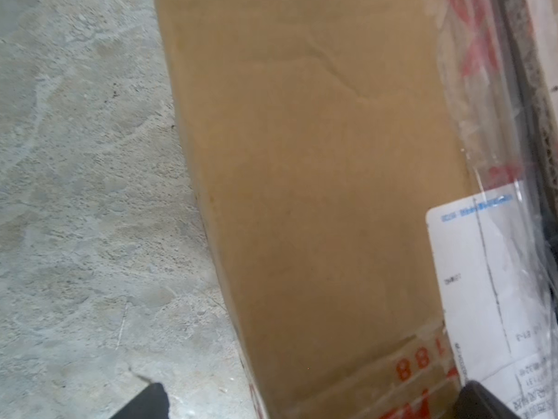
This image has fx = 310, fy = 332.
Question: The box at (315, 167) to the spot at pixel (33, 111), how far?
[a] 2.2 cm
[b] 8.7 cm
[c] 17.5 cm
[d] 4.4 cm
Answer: c

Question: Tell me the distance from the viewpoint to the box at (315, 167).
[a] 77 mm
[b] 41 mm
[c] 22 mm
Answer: a

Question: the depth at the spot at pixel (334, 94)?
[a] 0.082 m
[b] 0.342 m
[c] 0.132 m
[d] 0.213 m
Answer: a

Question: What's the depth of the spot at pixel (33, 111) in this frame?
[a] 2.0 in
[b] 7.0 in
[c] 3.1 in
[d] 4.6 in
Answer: b

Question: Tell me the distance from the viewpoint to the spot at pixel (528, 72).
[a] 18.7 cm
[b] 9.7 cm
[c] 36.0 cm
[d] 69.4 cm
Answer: b

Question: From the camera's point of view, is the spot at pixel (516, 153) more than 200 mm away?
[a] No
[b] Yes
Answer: a

